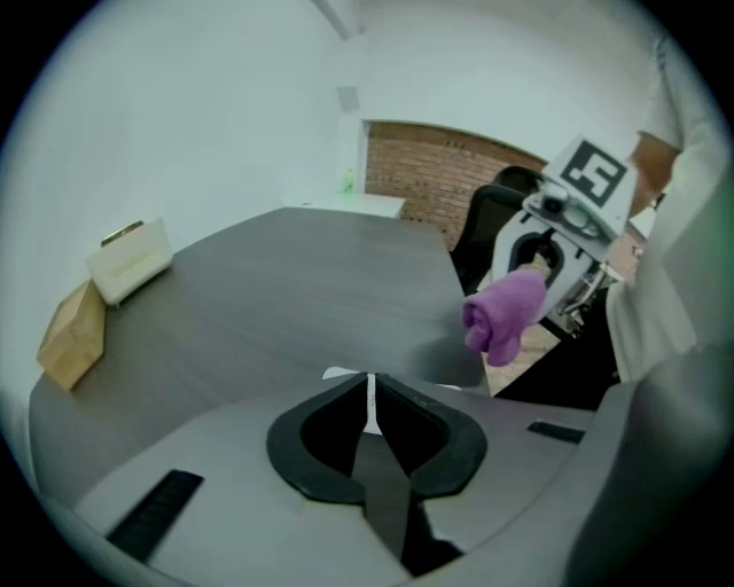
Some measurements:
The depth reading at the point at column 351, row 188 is 136.2 cm.
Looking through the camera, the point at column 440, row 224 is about 153.6 cm away.
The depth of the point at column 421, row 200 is 146.4 cm.
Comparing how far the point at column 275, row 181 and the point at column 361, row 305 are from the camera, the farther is the point at column 275, row 181.
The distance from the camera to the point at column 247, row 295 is 24.9 cm.
